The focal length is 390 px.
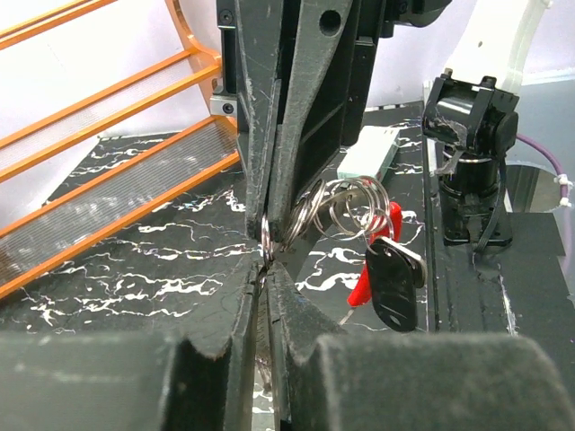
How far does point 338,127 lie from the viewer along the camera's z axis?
18.2 cm

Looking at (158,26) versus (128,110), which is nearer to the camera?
(128,110)

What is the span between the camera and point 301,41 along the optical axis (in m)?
0.14

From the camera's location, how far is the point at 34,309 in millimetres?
529

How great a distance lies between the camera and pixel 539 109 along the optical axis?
0.60 meters

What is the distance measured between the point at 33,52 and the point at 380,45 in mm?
681

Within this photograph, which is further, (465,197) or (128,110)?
(128,110)

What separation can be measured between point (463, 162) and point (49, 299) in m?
0.58

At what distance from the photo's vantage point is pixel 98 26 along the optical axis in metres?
0.74

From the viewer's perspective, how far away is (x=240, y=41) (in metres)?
0.14

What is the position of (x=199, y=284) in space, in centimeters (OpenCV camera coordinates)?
(-11.4, 8.8, 49.5)

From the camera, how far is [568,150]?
1.714 feet

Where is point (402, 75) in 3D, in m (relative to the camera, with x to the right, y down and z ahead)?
(0.209, -0.254, 0.718)

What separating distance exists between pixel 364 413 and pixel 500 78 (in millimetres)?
434

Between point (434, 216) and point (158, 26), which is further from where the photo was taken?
point (158, 26)

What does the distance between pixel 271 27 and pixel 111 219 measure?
0.58m

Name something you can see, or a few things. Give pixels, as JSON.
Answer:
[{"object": "keyring", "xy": [343, 200]}]

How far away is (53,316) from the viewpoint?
0.51 m
